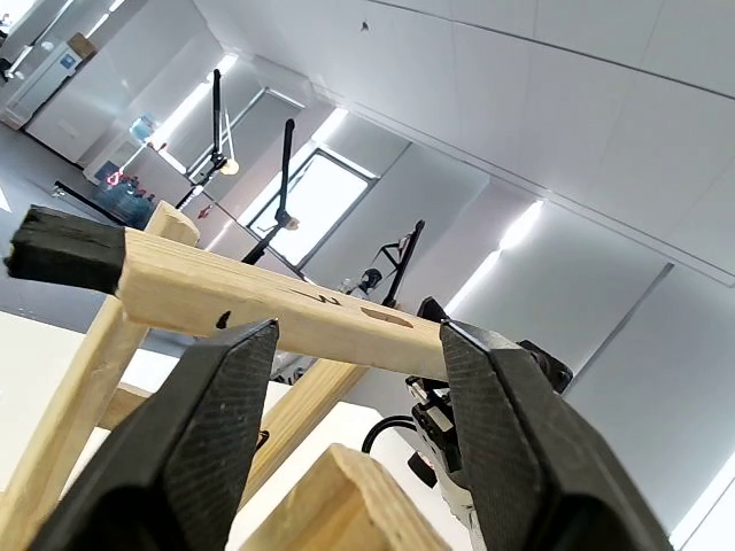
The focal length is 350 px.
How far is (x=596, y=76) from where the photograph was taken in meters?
1.72

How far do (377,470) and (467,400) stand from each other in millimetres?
48

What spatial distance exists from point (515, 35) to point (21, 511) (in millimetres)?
2444

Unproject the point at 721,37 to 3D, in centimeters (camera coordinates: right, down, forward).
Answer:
(132.8, -98.8, 125.4)

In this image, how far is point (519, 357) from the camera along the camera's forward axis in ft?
0.23

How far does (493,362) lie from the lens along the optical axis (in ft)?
0.23

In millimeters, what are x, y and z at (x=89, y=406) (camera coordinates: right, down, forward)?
(-124, 47, 155)

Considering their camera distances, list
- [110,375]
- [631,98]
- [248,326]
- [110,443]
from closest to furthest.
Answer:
[110,443], [248,326], [110,375], [631,98]

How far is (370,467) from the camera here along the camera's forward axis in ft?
0.36

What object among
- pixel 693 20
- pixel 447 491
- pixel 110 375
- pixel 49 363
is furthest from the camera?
pixel 693 20

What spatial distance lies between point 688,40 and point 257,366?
208.3 centimetres

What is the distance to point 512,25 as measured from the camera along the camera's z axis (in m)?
1.81

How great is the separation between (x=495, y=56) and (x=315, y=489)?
8.318 feet

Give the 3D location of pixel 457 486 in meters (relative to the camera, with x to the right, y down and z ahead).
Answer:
(0.058, 0.119, 0.224)

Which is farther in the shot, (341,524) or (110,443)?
(341,524)

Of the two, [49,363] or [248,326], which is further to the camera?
[49,363]

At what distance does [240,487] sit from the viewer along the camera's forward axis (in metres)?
0.08

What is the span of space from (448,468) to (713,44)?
1.99m

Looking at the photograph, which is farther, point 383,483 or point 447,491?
point 447,491

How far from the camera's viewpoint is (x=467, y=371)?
8.2cm

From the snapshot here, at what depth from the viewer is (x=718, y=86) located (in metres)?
1.39

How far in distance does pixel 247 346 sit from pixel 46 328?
50.2 cm

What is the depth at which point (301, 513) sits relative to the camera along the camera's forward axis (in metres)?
0.11
